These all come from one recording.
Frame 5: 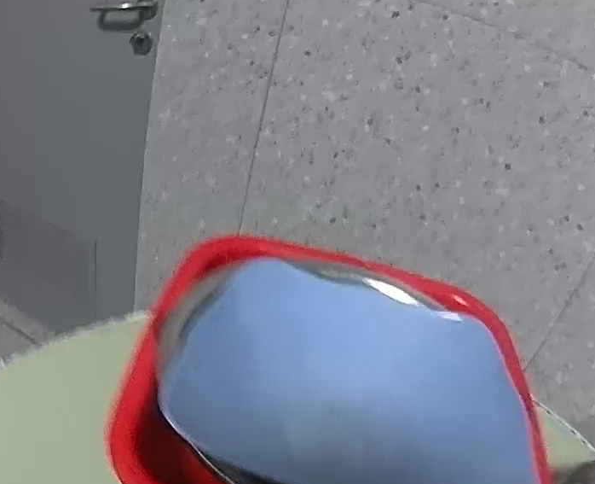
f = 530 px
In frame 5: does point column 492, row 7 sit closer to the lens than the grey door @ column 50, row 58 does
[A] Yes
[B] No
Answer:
A
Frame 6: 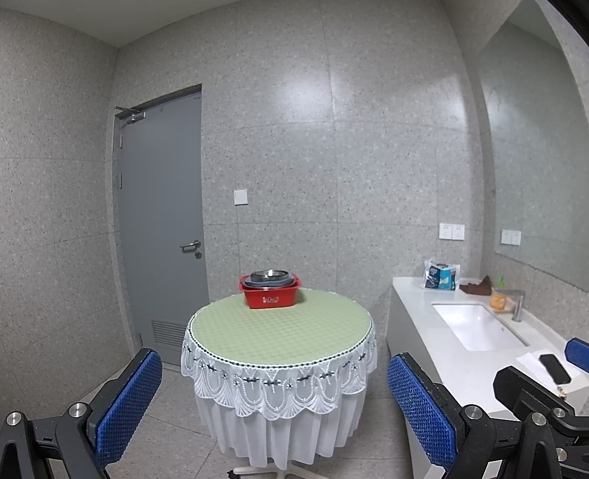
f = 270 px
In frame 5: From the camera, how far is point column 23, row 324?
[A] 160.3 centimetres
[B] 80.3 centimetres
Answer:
A
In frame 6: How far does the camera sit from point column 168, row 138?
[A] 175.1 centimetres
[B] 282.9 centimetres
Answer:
A
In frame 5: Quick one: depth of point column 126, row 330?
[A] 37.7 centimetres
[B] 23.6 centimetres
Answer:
A
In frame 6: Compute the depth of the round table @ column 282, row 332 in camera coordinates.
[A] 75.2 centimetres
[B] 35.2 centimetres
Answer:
A
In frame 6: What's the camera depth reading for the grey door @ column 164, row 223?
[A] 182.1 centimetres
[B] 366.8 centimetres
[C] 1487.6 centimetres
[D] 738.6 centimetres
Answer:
A
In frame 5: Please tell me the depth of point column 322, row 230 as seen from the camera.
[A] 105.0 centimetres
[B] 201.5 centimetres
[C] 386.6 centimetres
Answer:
A
